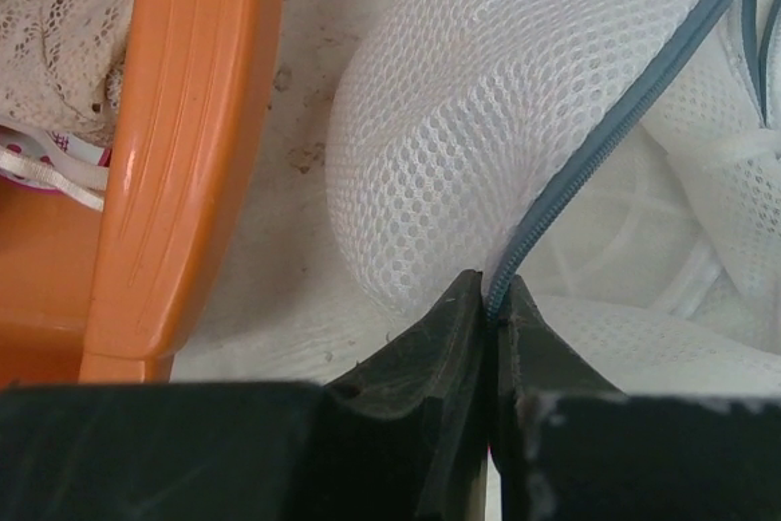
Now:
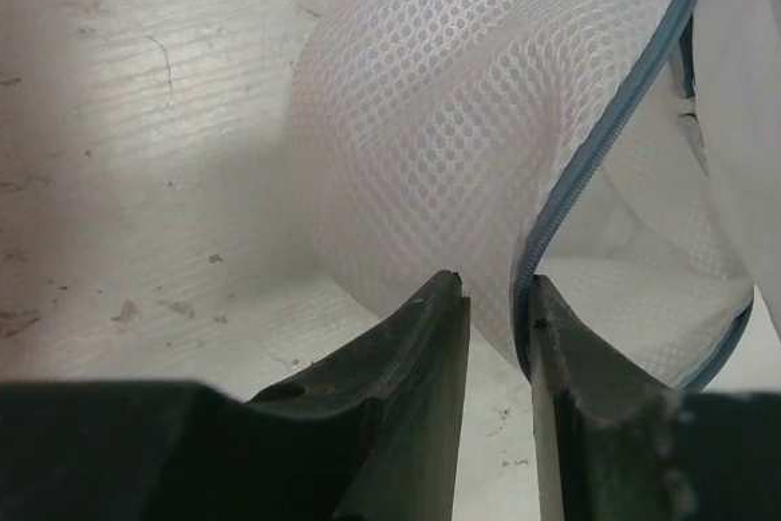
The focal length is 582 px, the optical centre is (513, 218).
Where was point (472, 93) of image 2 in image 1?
moved
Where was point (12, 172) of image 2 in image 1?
[334, 30]
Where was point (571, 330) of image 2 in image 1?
on the gripper
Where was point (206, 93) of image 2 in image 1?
out of view
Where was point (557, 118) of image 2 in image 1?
moved
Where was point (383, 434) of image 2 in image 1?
on the gripper
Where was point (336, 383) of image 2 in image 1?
on the gripper
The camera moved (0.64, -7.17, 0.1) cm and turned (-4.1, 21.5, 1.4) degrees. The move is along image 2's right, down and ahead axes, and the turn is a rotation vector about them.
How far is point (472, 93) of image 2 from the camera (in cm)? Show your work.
Match in image 1: it moved, so can't triangulate
Estimated depth ≈ 14.9 cm
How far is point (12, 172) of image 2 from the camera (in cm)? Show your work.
Match in image 1: (334, 30)
Lens distortion: too large to triangulate
Estimated depth ≈ 17.9 cm
